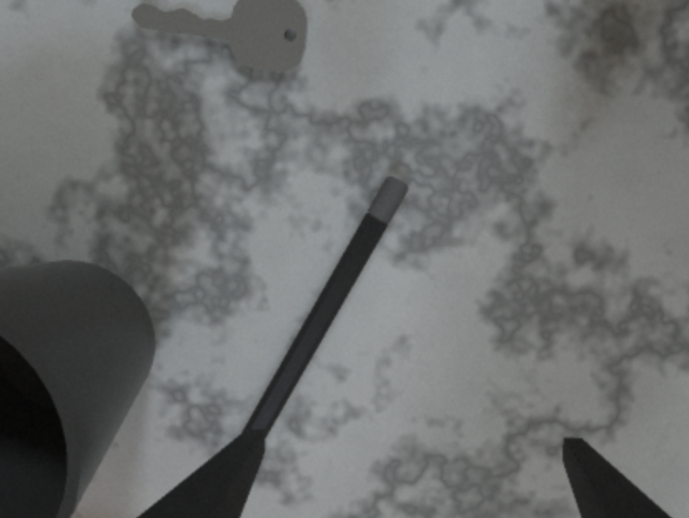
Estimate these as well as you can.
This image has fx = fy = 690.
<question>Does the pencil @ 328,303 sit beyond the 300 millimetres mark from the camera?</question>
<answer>No.</answer>
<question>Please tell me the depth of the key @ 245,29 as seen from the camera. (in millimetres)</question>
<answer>221</answer>
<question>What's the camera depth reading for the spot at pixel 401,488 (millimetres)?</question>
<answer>253</answer>
